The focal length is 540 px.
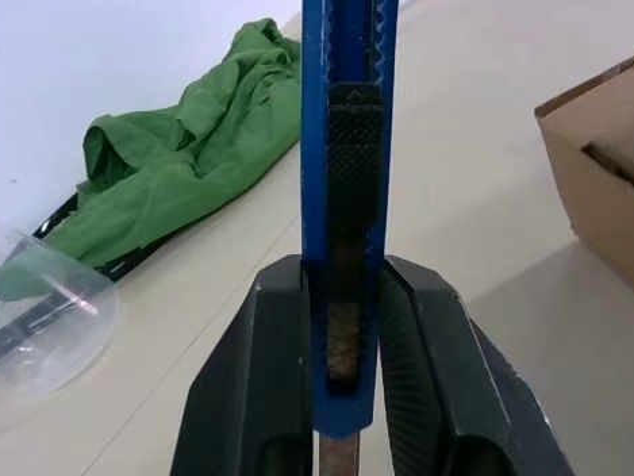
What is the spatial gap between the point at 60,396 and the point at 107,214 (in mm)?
131

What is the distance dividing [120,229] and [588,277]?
1.024 feet

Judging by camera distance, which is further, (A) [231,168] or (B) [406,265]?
(A) [231,168]

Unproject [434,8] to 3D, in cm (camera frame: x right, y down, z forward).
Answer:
(12.1, -23.7, 54.8)

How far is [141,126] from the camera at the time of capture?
472 mm

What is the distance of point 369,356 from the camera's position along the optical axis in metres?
0.097

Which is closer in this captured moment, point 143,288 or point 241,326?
point 241,326

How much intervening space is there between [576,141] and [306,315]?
0.122 metres

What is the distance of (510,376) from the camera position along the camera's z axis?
0.216 feet

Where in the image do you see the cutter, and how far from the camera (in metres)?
[342,76], 0.080 metres

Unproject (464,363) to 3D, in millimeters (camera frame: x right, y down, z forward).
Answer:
(18, 15, 65)

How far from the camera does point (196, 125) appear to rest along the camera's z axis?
44.2cm

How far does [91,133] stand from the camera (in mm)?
449

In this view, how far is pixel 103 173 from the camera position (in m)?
0.476

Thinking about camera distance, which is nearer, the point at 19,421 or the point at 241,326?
the point at 241,326

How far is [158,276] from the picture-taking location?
0.396 metres

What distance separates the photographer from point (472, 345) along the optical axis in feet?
0.223

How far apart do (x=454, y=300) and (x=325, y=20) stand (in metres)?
0.044
